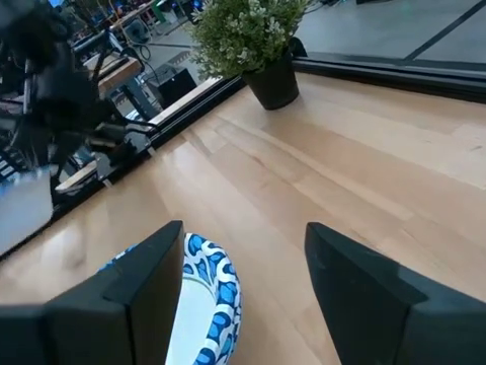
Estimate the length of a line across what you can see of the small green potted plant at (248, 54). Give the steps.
Actual size ≈ 14.5 cm
Endpoints: (193, 54), (291, 54)
Size in pixels = 291 - 193 = 98 px
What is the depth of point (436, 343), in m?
0.053
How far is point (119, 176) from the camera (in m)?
0.670
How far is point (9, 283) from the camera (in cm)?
55.9
